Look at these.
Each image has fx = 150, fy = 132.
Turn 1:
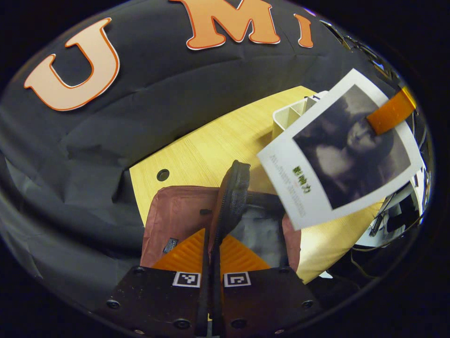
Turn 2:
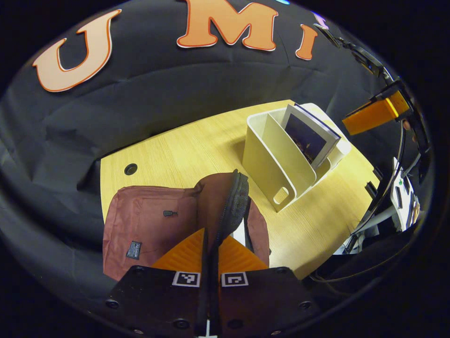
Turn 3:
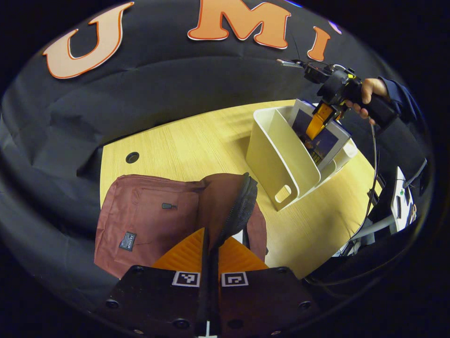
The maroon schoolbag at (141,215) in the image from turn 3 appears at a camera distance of 11.1 inches.
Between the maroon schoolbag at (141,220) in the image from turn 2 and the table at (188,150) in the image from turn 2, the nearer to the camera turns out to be the maroon schoolbag.
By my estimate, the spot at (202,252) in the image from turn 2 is 3.7 inches from the camera.
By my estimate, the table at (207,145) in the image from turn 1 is 22.9 inches from the camera.
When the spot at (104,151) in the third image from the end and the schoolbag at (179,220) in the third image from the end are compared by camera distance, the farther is the spot at (104,151) in the third image from the end.
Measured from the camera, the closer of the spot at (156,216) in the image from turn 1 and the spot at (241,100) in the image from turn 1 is the spot at (156,216) in the image from turn 1.
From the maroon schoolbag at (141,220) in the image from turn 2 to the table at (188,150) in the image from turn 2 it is 13.0 inches.
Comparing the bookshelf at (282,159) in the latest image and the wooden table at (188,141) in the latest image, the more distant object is the wooden table.
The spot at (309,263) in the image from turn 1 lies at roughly 12.1 inches from the camera.
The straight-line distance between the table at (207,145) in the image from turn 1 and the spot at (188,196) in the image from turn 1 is 11.0 inches.
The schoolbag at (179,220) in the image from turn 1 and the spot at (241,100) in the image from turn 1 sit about 22.5 inches from each other.
